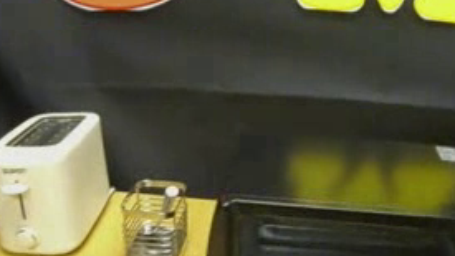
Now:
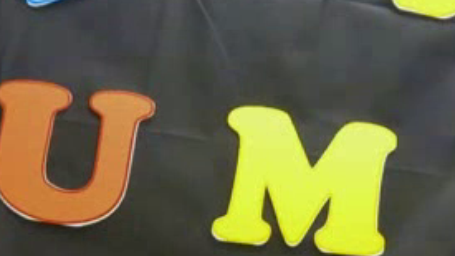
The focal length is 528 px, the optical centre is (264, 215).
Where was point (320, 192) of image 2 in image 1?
out of view
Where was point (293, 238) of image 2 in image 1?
[390, 5]
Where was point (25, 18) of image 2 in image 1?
out of view
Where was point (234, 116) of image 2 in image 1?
out of view
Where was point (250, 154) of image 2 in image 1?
out of view
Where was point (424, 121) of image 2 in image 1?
out of view
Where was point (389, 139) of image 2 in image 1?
out of view
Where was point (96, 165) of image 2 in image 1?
out of view
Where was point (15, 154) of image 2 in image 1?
out of view
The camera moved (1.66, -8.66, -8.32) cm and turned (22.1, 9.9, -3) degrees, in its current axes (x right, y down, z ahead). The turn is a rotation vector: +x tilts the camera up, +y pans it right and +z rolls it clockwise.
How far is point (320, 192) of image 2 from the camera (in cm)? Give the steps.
In image 1: out of view, so can't triangulate
Estimated depth: about 96.3 cm
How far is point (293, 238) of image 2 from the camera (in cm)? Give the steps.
In image 1: (390, 5)
Lens distortion: too large to triangulate
Estimated depth: about 95.9 cm
